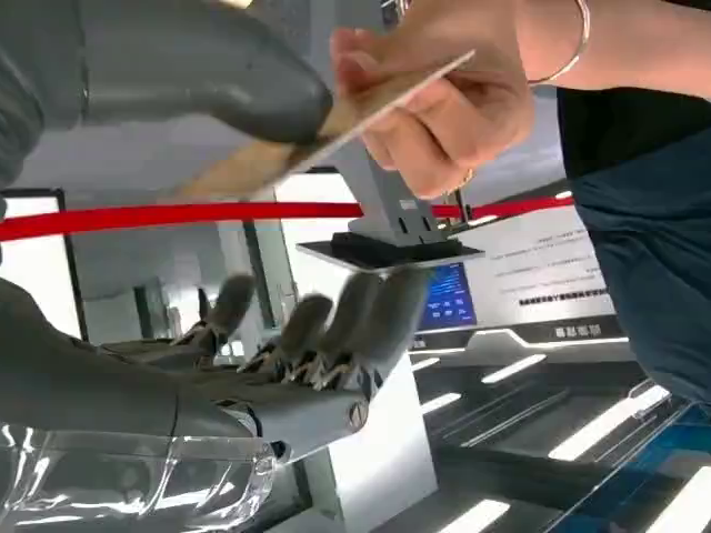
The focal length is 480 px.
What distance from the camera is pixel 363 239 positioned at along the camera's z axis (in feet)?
3.71

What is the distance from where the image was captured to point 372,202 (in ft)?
3.54

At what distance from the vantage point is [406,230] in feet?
3.56

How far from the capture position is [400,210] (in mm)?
1096
